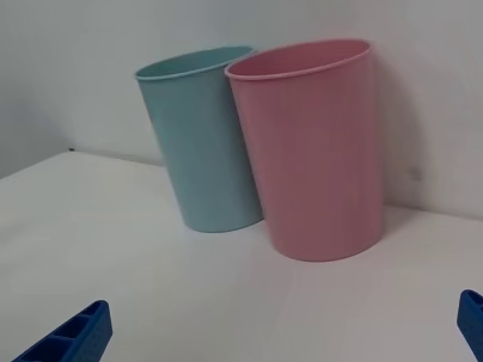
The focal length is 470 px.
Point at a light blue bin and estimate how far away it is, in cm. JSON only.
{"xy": [199, 142], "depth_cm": 58.7}
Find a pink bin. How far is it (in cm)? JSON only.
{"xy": [311, 149], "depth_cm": 48.3}
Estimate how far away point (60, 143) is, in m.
1.185
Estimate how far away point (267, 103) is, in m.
0.470
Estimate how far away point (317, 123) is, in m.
0.471
